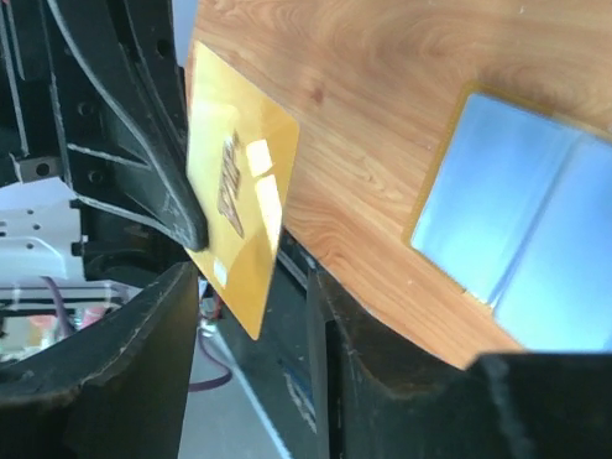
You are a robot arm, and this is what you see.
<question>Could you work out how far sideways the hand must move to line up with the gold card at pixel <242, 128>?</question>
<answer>left 0.2cm</answer>
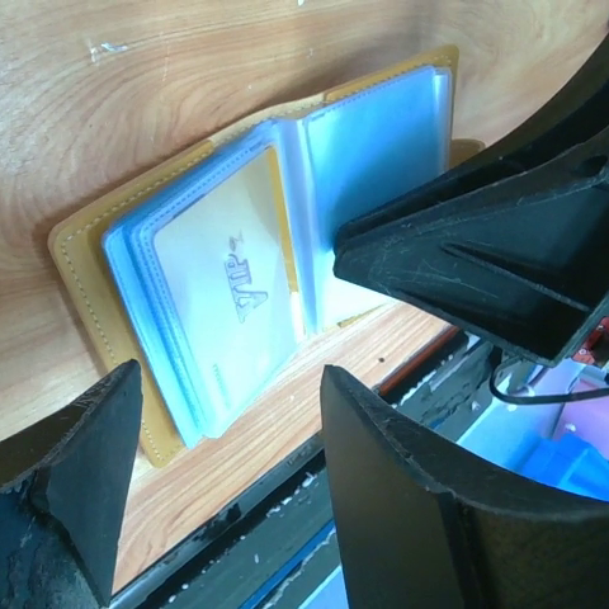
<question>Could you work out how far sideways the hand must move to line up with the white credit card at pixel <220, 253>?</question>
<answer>left 0.4cm</answer>
